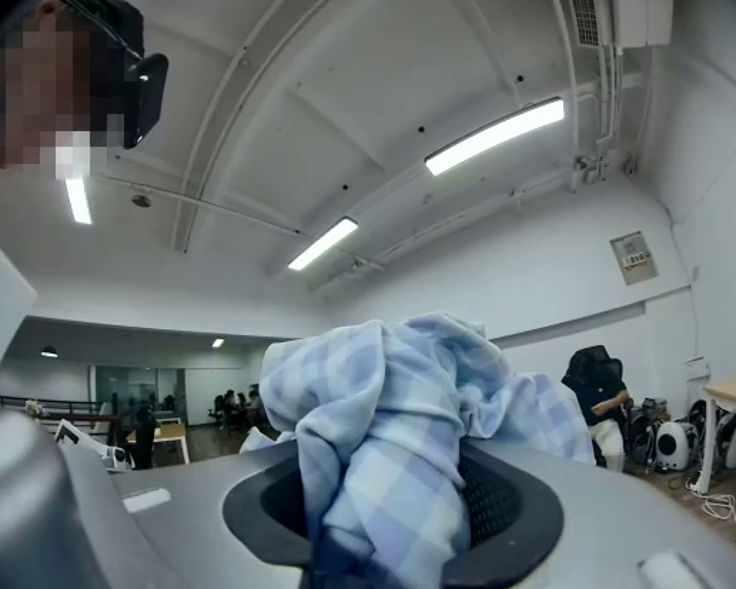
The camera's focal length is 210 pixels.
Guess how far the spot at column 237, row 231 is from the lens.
2.99 meters
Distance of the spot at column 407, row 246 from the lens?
3.26 meters
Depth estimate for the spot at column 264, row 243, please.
3.34 meters
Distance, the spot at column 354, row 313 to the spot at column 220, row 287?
2.40 meters
